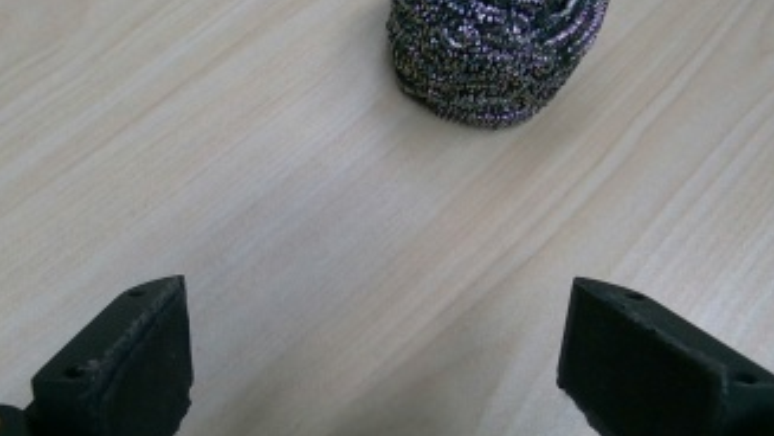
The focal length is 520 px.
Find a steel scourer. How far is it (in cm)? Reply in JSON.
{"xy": [498, 48], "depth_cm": 12.7}
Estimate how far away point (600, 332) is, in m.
0.087
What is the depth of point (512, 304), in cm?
13.9
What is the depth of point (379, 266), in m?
0.141
